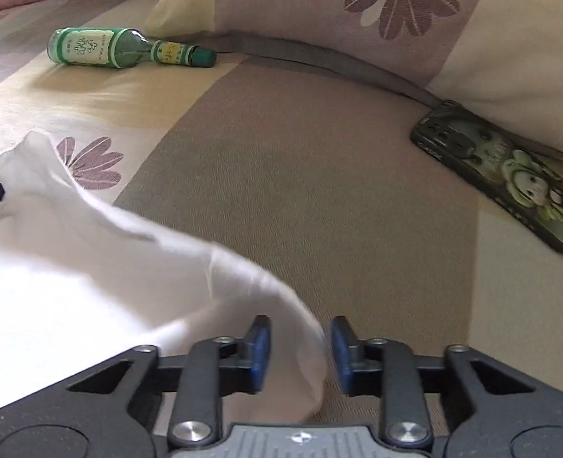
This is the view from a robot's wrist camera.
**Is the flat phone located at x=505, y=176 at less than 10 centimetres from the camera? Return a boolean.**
False

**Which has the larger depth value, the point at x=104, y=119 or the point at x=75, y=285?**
The point at x=104, y=119

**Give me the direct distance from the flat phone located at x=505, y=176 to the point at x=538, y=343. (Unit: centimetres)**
13.4 centimetres

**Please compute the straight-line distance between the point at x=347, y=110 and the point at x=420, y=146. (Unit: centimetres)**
6.9 centimetres

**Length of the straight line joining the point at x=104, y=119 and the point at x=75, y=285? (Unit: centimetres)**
17.6 centimetres

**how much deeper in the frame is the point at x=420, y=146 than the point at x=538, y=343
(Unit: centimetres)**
10.0 centimetres

